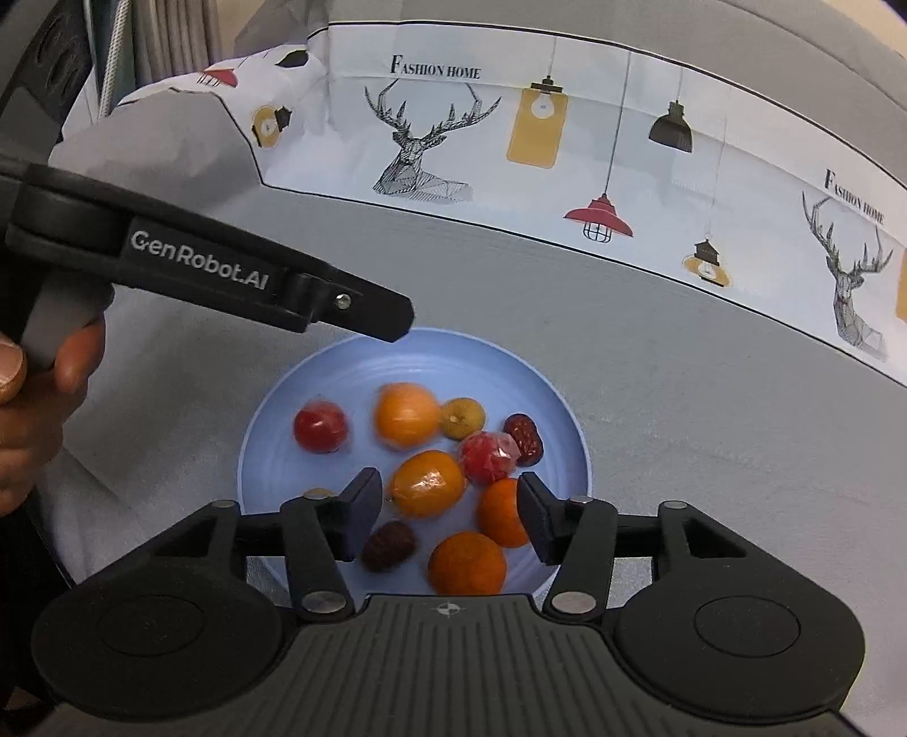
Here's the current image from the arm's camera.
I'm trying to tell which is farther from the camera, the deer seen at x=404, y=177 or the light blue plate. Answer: The deer
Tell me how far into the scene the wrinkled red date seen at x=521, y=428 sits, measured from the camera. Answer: 25.4cm
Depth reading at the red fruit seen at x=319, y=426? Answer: 24.2cm
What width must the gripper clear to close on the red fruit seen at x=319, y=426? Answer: 3.2cm
